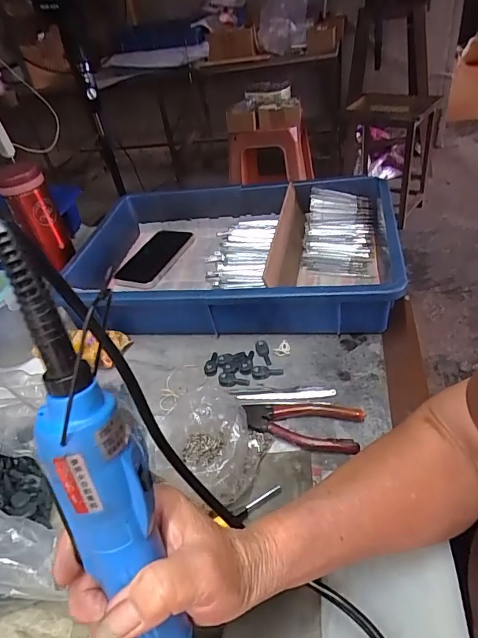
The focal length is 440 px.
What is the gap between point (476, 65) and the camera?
2.038 m

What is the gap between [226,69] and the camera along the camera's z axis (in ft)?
4.770

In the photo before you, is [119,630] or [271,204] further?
[271,204]

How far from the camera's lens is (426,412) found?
1.058 ft

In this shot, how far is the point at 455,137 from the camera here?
6.235 ft

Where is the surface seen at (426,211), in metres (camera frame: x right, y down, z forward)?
(0.701, -0.402, 1.632)

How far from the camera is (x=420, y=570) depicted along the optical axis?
31.0cm

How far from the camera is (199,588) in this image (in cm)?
20.3

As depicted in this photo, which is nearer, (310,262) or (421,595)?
(421,595)

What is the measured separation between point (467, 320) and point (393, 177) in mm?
808

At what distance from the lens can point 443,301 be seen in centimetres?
134.0

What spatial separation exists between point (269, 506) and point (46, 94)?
189.8 centimetres

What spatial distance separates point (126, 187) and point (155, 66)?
2.441 feet

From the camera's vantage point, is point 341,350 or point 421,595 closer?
point 421,595

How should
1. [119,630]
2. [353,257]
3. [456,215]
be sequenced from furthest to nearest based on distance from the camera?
1. [456,215]
2. [353,257]
3. [119,630]

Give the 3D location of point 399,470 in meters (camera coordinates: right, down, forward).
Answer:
(0.107, 0.101, 0.291)

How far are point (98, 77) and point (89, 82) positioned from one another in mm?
57

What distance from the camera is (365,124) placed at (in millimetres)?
1586

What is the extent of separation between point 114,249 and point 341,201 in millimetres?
354

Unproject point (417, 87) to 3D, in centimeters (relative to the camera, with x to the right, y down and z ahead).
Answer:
(62.4, -80.9, 152.6)

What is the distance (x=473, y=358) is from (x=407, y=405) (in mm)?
912

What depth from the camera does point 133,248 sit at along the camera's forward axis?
2.360 ft

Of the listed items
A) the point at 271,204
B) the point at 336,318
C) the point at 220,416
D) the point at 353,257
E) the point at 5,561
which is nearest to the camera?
the point at 5,561
